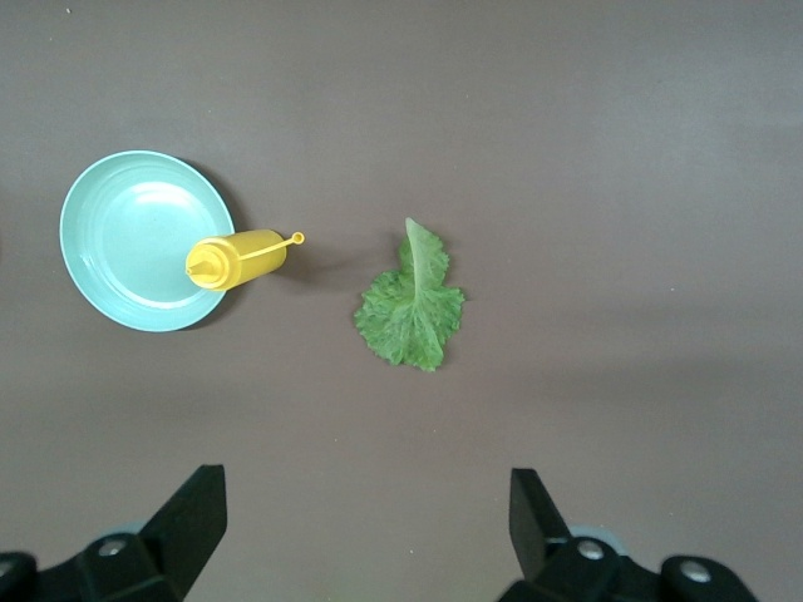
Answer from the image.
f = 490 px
The horizontal and vertical correction to target the yellow squeeze bottle at pixel 221,262 is 13.9 cm to the left and 6.5 cm up.
From the hand's current position, the leaf at pixel 408,316 is to the right.
The distance between the camera and the yellow squeeze bottle at pixel 221,262 comes out to 40.2 cm.
Ignoring sideways offset, the leaf at pixel 408,316 is ahead of the fingertips along the gripper's pointing direction by 38.7 cm.
